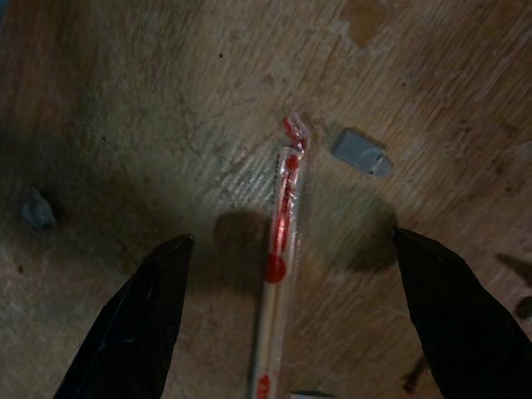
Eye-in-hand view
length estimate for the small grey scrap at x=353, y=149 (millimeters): 19
